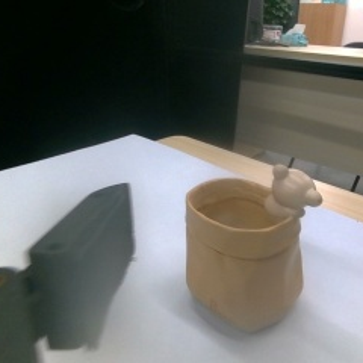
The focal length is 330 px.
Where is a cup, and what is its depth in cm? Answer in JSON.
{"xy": [244, 256], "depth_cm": 19.0}
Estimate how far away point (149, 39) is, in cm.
92.7
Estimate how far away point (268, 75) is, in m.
1.577
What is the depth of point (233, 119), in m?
1.377
